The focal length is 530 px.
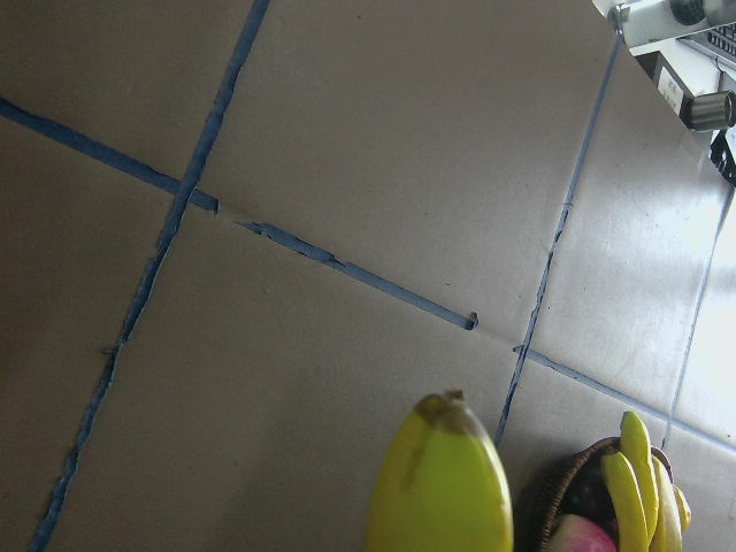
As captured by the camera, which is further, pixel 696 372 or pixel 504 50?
pixel 696 372

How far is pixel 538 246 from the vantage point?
581mm

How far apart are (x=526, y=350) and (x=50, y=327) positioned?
1.484ft

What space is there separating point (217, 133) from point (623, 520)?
55.1 cm

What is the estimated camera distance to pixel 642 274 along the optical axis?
2.383ft

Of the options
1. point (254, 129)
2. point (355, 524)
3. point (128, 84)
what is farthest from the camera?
point (355, 524)

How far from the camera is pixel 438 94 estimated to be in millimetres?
476

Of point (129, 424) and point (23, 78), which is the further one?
point (129, 424)

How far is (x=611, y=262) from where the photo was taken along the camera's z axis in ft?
2.213

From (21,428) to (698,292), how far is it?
90.0 centimetres

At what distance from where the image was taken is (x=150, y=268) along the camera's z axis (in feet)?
1.114

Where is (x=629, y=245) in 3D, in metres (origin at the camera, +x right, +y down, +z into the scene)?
(0.341, -0.044, 0.699)

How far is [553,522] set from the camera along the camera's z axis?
1.923 ft

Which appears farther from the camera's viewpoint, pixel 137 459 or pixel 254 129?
pixel 254 129

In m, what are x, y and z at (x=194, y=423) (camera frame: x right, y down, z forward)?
(-0.119, 0.099, 0.366)

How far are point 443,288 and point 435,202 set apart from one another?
0.079m

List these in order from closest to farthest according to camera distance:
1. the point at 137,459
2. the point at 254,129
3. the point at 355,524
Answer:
the point at 137,459
the point at 254,129
the point at 355,524

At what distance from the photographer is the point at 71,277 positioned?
313 mm

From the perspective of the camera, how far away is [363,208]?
0.437m

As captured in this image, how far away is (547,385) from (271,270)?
0.376 metres

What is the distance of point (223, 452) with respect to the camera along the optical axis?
38.0cm

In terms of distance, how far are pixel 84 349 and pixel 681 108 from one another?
883 mm

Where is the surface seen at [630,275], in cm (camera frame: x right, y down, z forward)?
(34.7, -0.5, 70.7)
